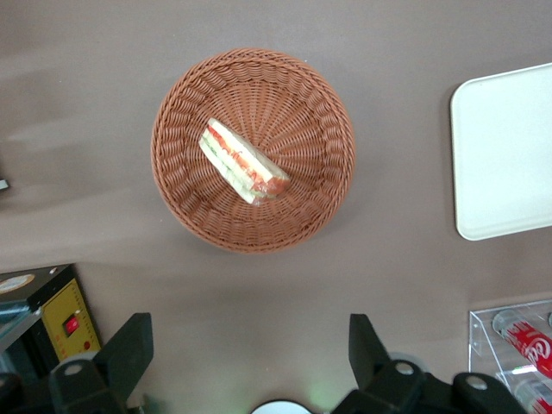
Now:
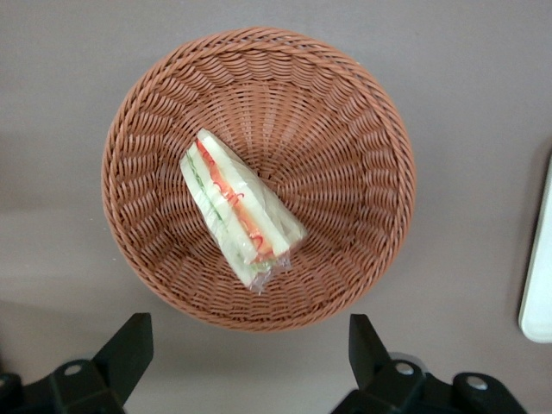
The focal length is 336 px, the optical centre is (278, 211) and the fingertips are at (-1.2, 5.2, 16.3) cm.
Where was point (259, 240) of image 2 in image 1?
[254, 174]
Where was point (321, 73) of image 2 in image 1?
[280, 71]
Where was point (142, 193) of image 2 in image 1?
[176, 167]
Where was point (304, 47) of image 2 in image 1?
[266, 56]
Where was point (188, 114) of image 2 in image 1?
[200, 110]
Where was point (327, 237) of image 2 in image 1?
[305, 182]
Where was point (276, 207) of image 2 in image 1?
[265, 160]
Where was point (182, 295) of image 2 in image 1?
[211, 233]
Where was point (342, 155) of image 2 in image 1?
[305, 123]
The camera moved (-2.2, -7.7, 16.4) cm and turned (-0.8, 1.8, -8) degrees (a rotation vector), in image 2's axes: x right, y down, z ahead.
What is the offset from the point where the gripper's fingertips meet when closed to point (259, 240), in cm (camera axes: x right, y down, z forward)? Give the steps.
Same point in image 1: (254, 174)
Lens distortion: small
Without the rotation = (254, 174) rotated by (0.8, -1.8, 8) degrees = (249, 165)
Parallax in y = 165 − 240 = -75 px
Pixels from centre = 165 − 211 = -46 px
Depth = (focal length × move down − pixels from centre × move ahead) / parallax = (336 × (-7.7) − (-46) × 16.4) / (-75) = (-2587.2 − (-754.4)) / (-75) = -1832.8 / (-75) = 24.4 cm
Right of the camera = (x − centre x) × depth / focal length = (259 − 278) × 24.4 / 336 = -1.4 cm
Down from the camera = (y − centre y) × depth / focal length = (240 − 211) × 24.4 / 336 = 2.1 cm
Offset = (right, down, depth) − fingertips = (-1.4, 2.1, 24.4) − (-1.2, 5.2, 16.3) = (-0.2, -3.1, 8.1) cm
Between the fingers? no
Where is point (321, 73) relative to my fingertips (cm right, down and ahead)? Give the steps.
Same point in image 1: (280, 71)
Lens distortion: small
Without the rotation = (280, 71) rotated by (0.8, -1.8, 8) degrees = (289, 66)
Parallax in x = 289 − 321 = -32 px
Pixels from centre = 289 − 278 = 11 px
Depth = (focal length × move right − pixels from centre × move ahead) / parallax = (336 × (-2.2) − 11 × 16.4) / (-32) = (-739.2 − 180.4) / (-32) = -919.6 / (-32) = 28.7 cm
Right of the camera = (x − centre x) × depth / focal length = (321 − 278) × 28.7 / 336 = 3.7 cm
Down from the camera = (y − centre y) × depth / focal length = (73 − 211) × 28.7 / 336 = -11.8 cm
Offset = (right, down, depth) − fingertips = (3.7, -11.8, 28.7) − (-1.2, 5.2, 16.3) = (4.9, -17.0, 12.4) cm
Between the fingers? no
